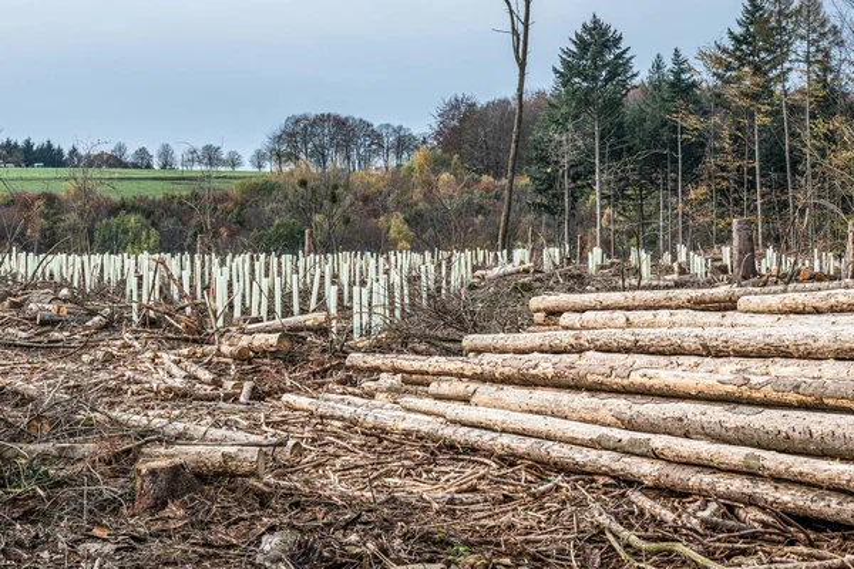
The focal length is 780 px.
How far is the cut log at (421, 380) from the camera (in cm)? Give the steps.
Opposite edges: (399, 376), (439, 378)
True size ≈ 30.6 cm
Apparent size = √((439 - 399)² + (378 - 376)²) = 40 px
Distance from the camera = focal length · true size / apparent size = 780 · 30.6 / 40 = 596.7 cm
